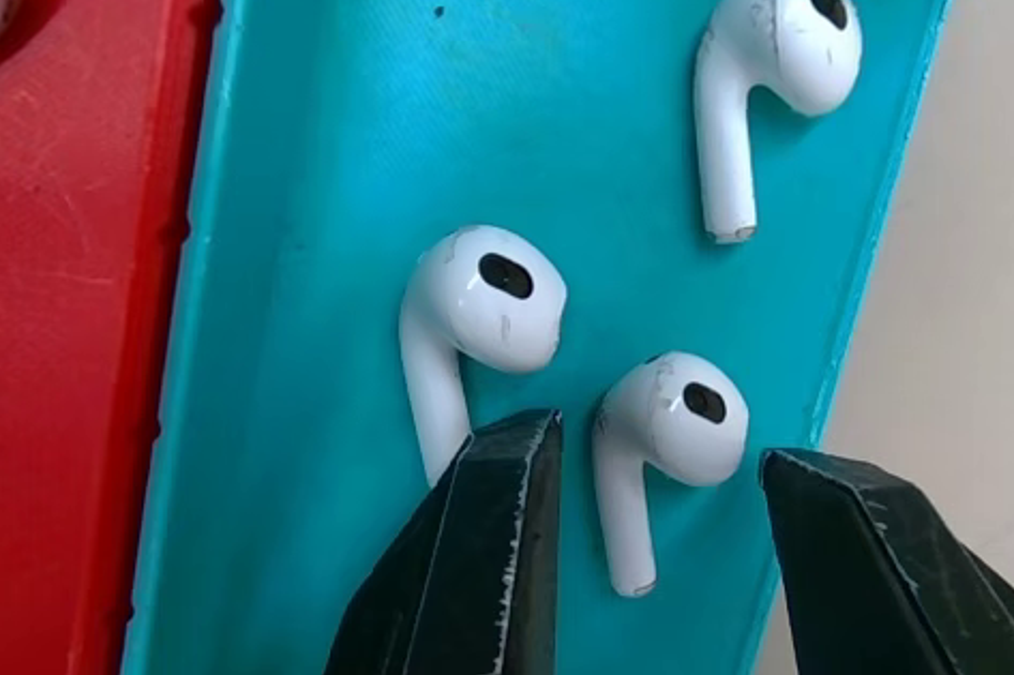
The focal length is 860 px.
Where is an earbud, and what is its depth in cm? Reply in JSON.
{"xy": [667, 421], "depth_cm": 9.4}
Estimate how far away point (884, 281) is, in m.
0.108
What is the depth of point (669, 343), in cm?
10.4
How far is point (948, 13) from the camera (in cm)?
10.3
